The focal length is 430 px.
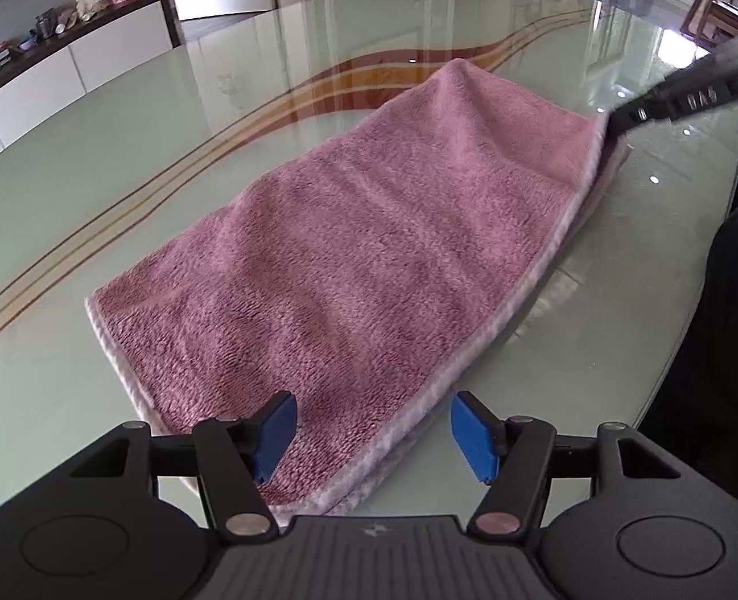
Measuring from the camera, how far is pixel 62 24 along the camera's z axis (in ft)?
3.489

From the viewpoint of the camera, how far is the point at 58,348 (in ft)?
0.715

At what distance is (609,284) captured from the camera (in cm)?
23.2

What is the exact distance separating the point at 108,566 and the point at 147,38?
1742mm

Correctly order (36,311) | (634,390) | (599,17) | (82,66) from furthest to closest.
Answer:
(82,66) → (599,17) → (36,311) → (634,390)

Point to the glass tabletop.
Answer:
[58,202]

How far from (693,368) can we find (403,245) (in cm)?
18.9

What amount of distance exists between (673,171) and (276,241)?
0.337m

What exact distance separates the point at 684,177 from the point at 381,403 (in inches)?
13.08

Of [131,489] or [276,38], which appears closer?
[131,489]

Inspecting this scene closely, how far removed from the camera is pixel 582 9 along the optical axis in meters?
0.599

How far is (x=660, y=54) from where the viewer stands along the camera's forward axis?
0.486 meters

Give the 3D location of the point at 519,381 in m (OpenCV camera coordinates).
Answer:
(0.074, 0.040, 0.200)

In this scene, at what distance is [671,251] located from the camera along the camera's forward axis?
0.246m

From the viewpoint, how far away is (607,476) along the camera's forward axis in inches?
2.63

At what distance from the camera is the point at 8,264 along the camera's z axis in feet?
0.877

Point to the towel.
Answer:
[348, 259]

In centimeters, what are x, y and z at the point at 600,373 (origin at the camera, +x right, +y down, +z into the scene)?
(12.0, 3.8, 19.8)
